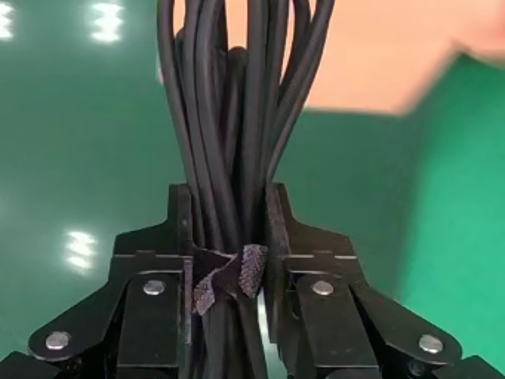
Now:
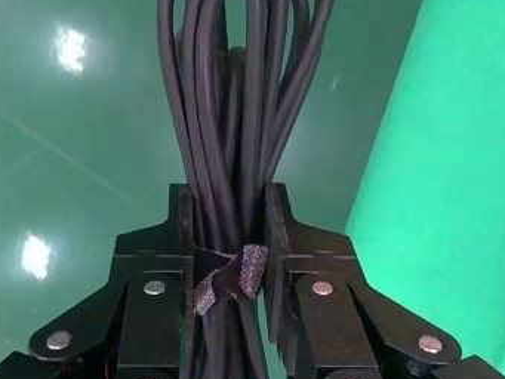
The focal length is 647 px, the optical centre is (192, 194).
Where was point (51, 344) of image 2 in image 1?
on the gripper
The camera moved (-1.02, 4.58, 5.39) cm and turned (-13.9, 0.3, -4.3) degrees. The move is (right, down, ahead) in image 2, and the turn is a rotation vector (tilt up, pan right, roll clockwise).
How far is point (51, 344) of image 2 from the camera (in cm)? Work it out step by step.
Same point in image 1: it moves with the camera, so can't triangulate
Estimated depth: about 10.8 cm
